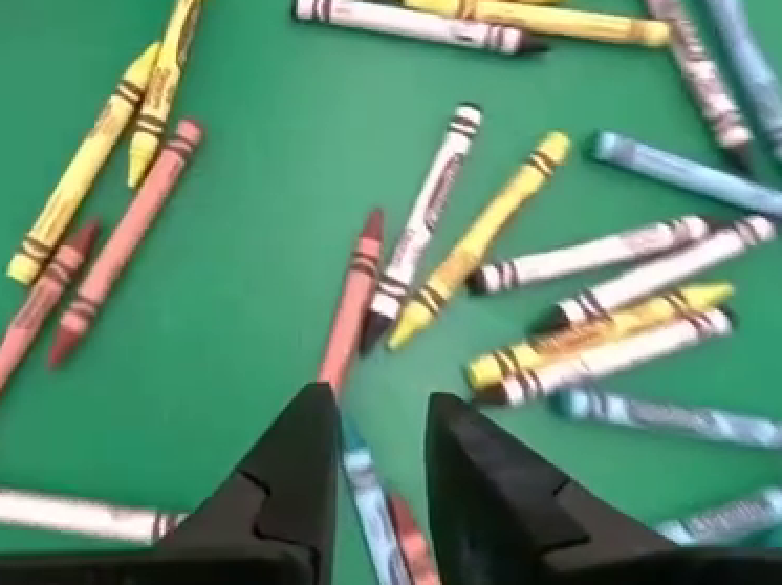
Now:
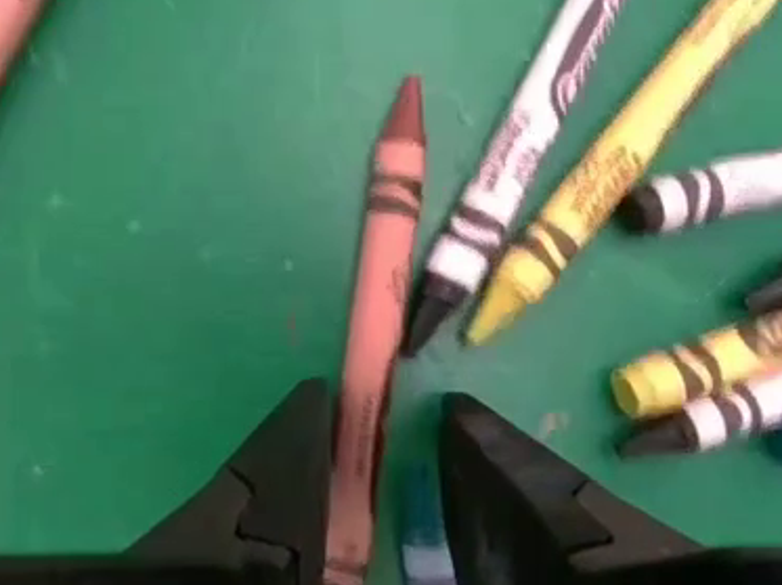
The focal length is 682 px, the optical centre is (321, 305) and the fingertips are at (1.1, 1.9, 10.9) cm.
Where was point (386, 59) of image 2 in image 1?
[351, 200]
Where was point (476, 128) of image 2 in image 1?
[392, 236]
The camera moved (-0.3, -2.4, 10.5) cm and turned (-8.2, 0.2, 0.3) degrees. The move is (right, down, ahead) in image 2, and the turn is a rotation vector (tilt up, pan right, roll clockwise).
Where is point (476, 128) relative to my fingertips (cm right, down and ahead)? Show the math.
Same point in image 1: (392, 236)
Lens distortion: small
Corrected for the turn = (392, 236) rotated by (8.2, -0.2, -0.3) degrees = (391, 135)
Parallax in x = 391 − 476 = -85 px
Pixels from centre = 391 − 321 = 70 px
Depth = (focal length × move right − pixels from centre × move ahead) ÷ parallax = (682 × (-0.3) − 70 × 10.5) ÷ (-85) = (-204.6 − 735) ÷ (-85) = -939.6 ÷ (-85) = 11.1 cm
Right of the camera = (x − centre x) × depth ÷ focal length = (476 − 321) × 11.1 ÷ 682 = 2.5 cm
Down from the camera = (y − centre y) × depth ÷ focal length = (128 − 305) × 11.1 ÷ 682 = -2.9 cm
Offset = (right, down, depth) − fingertips = (2.5, -2.9, 11.1) − (1.1, 1.9, 10.9) = (1.4, -4.8, 0.2) cm
Would closing now pinch that exact spot? no
